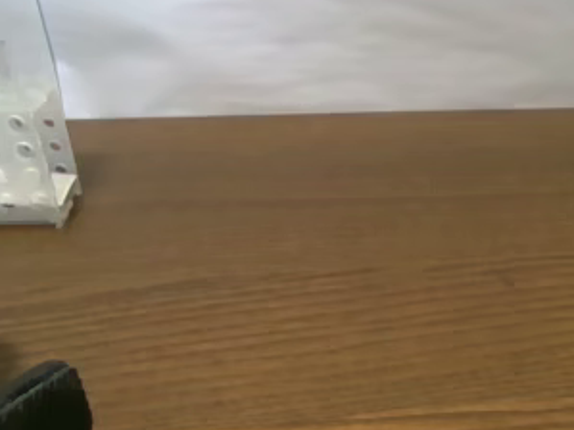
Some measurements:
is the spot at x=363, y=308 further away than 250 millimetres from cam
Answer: Yes.
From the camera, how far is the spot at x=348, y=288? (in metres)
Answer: Roughly 0.399 metres.
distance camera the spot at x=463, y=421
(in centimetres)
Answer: Approximately 30.5 centimetres.
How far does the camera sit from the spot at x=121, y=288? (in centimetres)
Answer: 41.2 centimetres.
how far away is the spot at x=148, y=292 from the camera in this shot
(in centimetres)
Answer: It's about 40.7 centimetres away.
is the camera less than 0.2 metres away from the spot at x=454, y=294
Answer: No.
